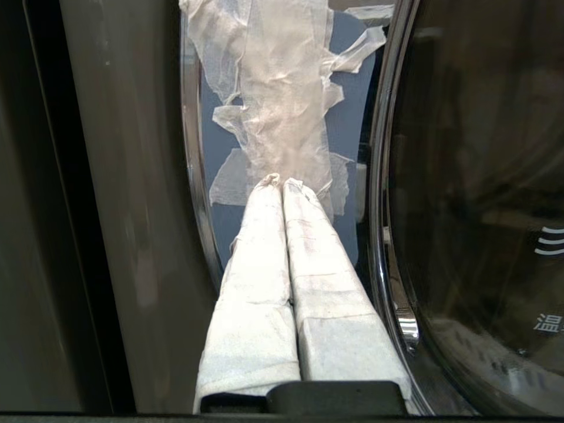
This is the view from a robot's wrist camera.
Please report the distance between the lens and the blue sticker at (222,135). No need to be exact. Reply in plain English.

I'd estimate 7in.

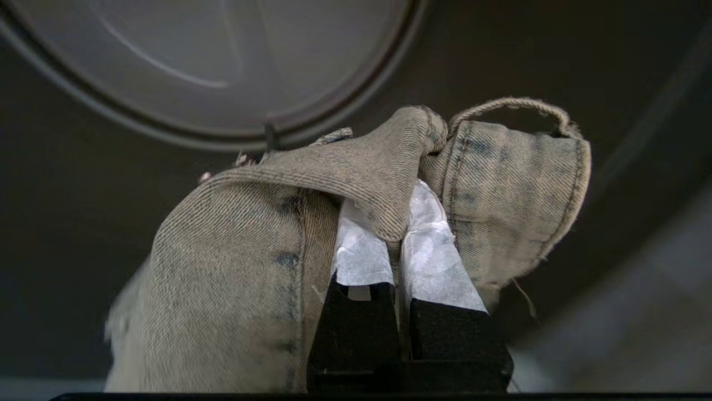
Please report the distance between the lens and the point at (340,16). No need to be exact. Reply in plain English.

I'd estimate 24in.

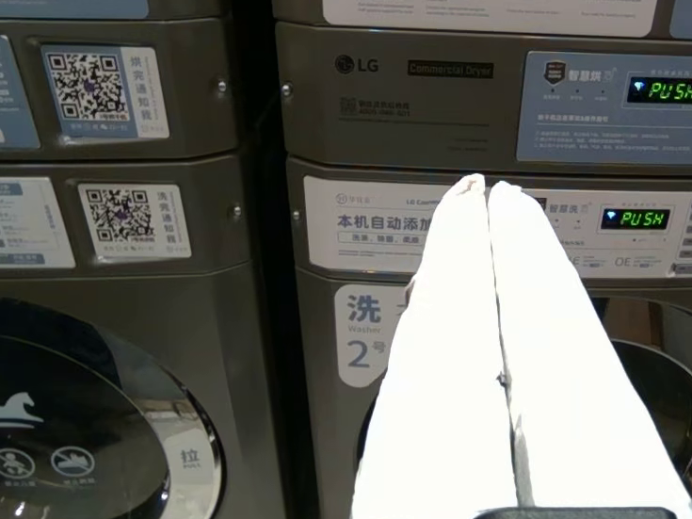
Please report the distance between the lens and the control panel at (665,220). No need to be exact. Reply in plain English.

I'd estimate 23in.

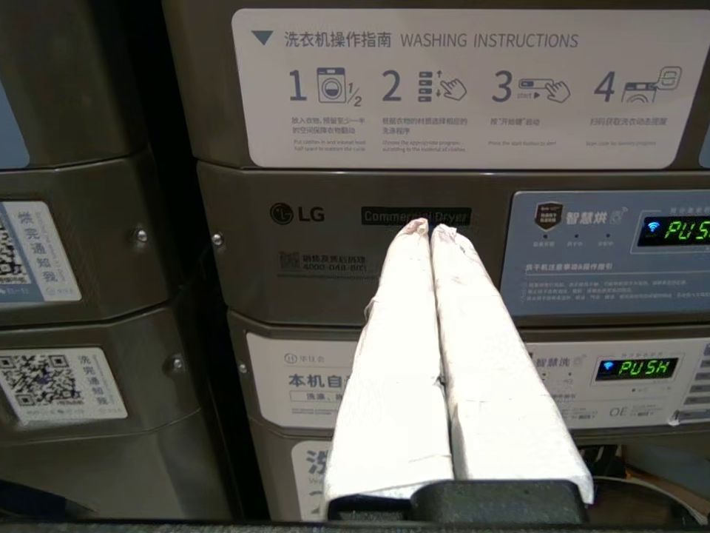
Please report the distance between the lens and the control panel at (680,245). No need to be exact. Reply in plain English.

I'd estimate 14in.

